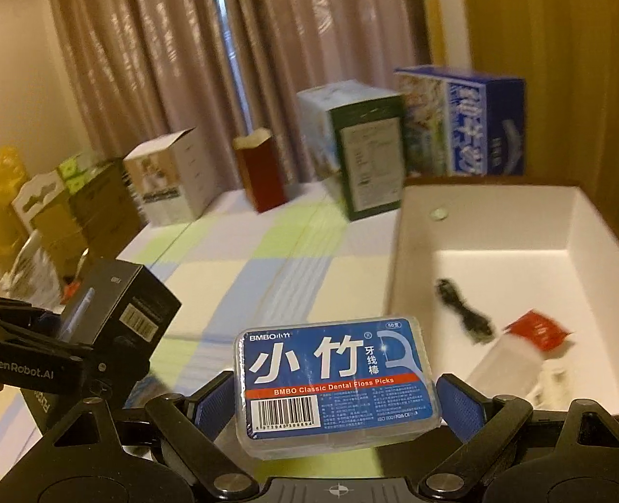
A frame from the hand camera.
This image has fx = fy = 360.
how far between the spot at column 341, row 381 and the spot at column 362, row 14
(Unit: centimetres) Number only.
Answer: 150.2
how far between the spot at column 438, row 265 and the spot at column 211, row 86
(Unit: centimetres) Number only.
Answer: 139.4
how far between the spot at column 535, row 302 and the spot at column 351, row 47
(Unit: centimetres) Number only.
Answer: 126.9
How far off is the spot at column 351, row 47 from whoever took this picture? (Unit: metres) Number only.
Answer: 1.284
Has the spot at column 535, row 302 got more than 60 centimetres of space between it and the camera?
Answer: No
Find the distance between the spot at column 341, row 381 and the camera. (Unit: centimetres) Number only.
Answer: 12.3
